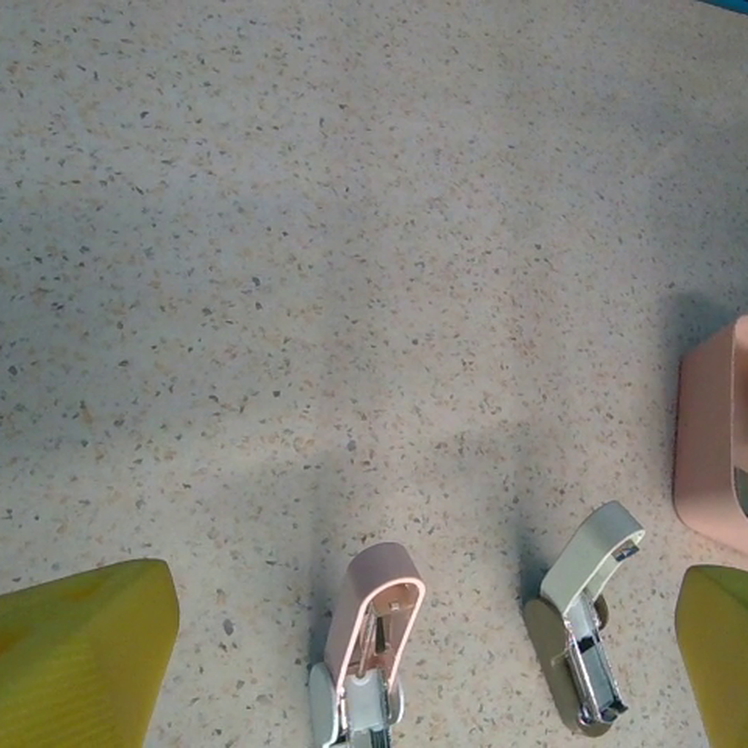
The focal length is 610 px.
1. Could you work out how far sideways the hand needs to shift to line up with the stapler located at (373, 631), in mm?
left by 17
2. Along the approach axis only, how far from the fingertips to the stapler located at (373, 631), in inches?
2.8
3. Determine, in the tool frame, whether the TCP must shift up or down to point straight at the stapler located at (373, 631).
down
